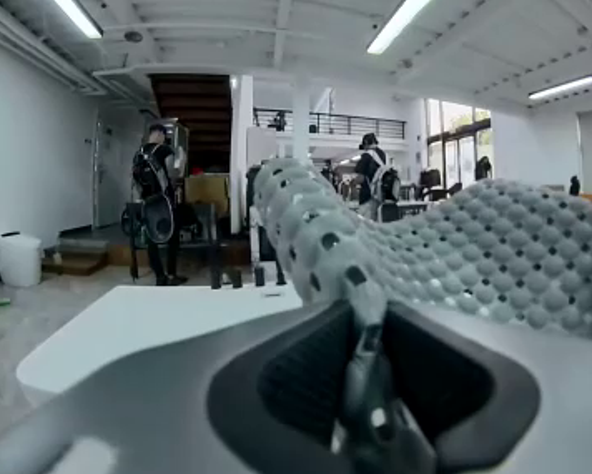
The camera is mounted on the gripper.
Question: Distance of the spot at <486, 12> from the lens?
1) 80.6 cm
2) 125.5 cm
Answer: 2) 125.5 cm

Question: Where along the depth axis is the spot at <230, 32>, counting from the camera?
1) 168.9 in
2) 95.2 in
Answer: 2) 95.2 in

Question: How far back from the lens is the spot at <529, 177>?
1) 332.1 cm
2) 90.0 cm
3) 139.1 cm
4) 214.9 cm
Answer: 1) 332.1 cm

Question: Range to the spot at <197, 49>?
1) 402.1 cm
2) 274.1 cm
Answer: 2) 274.1 cm

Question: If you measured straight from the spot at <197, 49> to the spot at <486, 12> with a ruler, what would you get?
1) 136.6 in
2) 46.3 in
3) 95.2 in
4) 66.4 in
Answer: 1) 136.6 in

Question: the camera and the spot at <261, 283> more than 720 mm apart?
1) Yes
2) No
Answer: 1) Yes

